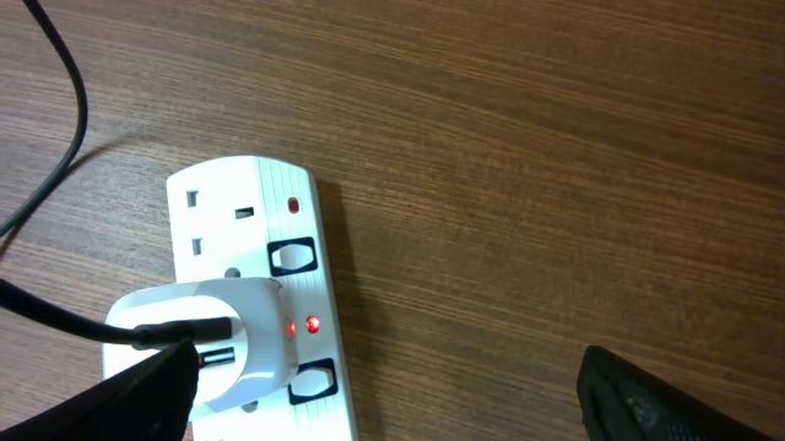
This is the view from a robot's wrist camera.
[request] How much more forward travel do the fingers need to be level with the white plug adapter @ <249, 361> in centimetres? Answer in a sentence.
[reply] Along the gripper's pointing direction, the white plug adapter @ <249, 361> lies ahead of the fingertips by 3.2 centimetres.
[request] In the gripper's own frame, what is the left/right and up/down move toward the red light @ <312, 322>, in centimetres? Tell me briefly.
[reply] It's 3.4 centimetres to the left and 4.3 centimetres down.
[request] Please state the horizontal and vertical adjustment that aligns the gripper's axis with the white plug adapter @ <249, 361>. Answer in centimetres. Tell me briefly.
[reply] Shift 4.8 centimetres to the left and 3.1 centimetres down.
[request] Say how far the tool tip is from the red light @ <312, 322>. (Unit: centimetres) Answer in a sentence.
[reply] Measured from the fingertips, the red light @ <312, 322> is 8.8 centimetres away.
